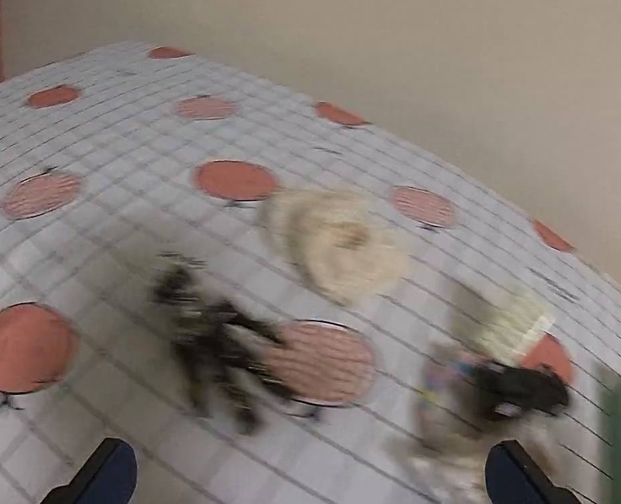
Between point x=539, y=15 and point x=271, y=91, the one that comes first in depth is point x=539, y=15.
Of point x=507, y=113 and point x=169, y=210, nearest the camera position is point x=169, y=210.
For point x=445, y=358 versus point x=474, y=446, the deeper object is point x=445, y=358.
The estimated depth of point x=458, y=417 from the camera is 228 millimeters.
